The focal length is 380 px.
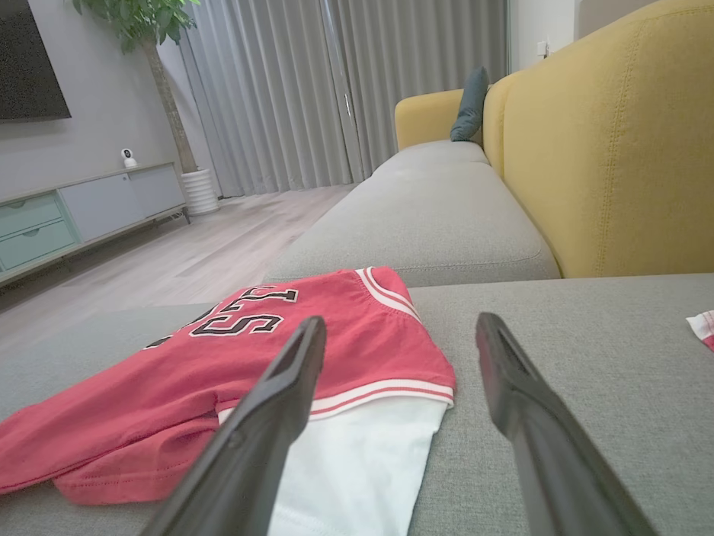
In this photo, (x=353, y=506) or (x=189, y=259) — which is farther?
(x=189, y=259)

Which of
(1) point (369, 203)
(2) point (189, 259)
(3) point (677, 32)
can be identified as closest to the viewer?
(3) point (677, 32)

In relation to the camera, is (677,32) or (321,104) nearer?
(677,32)

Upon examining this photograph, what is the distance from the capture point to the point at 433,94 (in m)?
2.729

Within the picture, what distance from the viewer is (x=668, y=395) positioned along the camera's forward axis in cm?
22.0

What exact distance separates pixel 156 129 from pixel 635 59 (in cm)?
381.6

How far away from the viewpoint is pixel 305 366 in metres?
0.090

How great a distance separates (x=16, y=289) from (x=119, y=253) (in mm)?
585

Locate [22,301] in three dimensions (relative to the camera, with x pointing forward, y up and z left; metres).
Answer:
(2.062, -0.177, 1.734)

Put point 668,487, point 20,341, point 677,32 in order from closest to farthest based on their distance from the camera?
point 668,487 < point 677,32 < point 20,341

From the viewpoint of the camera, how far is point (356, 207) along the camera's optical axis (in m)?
1.001

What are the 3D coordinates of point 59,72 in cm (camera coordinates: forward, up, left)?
(272.7, 130.5, 198.6)

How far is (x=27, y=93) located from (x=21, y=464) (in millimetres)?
3050

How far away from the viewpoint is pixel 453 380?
0.263 m

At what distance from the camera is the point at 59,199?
7.438ft

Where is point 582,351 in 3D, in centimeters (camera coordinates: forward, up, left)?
(27.8, -6.6, -18.0)

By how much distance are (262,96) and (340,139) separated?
2.780 ft

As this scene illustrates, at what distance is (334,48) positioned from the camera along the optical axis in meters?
3.571

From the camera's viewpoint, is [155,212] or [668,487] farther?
[155,212]

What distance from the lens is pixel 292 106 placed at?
3856 mm

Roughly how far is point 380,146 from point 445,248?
336.4cm

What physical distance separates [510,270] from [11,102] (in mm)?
3029

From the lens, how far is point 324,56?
3.623 meters
